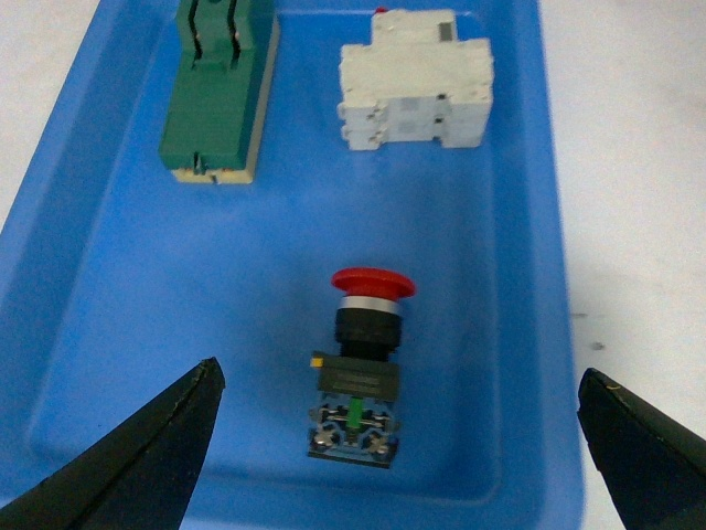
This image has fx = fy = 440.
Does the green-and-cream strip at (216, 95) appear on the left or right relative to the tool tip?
Easy: left.

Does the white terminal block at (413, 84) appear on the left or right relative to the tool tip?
Easy: right.

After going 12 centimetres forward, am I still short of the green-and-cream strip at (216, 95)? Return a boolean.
True

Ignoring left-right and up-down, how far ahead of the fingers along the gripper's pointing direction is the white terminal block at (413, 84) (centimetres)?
Estimated 16.0 centimetres.

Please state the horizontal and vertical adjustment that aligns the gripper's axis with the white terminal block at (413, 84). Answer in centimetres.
The gripper should go 2.2 centimetres right and 4.0 centimetres up.

